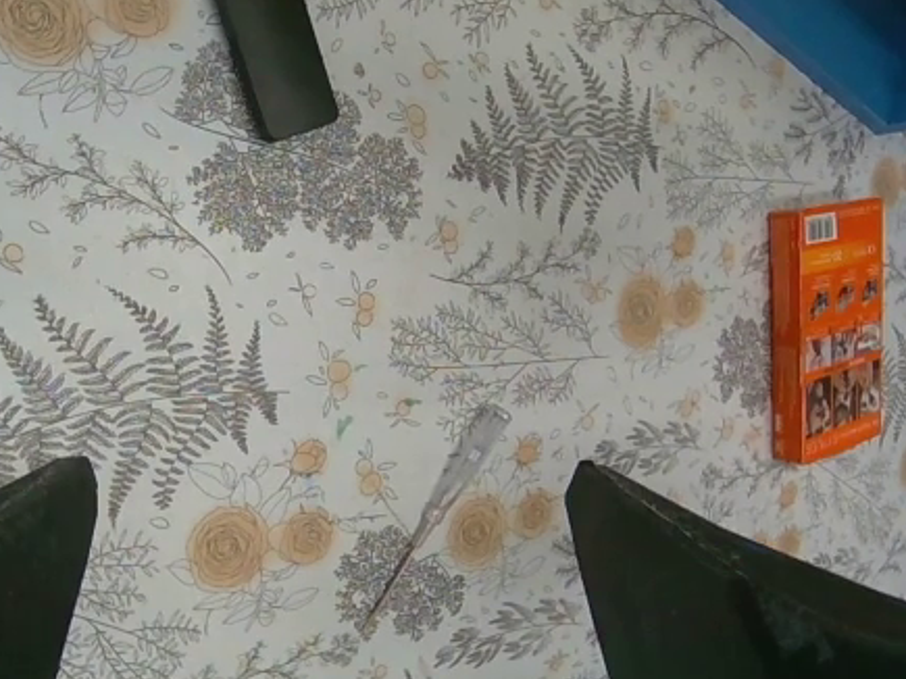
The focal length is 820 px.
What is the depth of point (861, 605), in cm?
8.2
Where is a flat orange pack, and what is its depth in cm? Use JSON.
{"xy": [825, 328], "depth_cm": 55.2}
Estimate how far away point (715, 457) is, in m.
0.55
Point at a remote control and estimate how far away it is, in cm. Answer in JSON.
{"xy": [255, 1], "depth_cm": 34.3}
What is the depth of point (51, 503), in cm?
12.8
